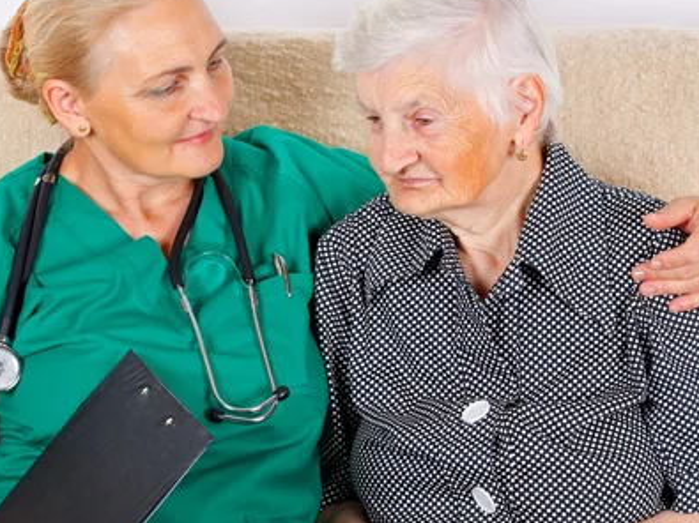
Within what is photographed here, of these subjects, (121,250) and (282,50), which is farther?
(282,50)

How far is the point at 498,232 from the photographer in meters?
1.92

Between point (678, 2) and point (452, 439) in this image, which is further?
point (678, 2)

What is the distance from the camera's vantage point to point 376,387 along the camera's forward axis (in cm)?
194

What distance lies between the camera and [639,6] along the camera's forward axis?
93.9 inches

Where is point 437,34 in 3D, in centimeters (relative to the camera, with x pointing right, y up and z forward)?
(10, 26, 179)

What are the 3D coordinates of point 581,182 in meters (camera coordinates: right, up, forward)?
(0.28, 0.10, 1.89)

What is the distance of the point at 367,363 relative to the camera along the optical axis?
1945mm

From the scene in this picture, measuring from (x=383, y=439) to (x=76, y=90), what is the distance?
0.60 m

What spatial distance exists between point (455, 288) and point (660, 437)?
31cm

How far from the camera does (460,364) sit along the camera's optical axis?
189 centimetres

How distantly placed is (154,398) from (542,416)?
1.56 feet

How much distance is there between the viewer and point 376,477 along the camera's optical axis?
6.40 feet

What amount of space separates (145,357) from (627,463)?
0.61 metres

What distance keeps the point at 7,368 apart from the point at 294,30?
2.48 feet

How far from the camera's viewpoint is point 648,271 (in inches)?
71.3

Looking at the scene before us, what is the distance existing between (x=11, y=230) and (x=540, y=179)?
696 mm

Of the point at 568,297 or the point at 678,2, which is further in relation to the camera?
the point at 678,2

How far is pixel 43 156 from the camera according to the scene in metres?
2.12

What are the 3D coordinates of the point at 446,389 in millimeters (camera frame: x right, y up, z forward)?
(121, -159, 1896)

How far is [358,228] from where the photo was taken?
6.54 feet
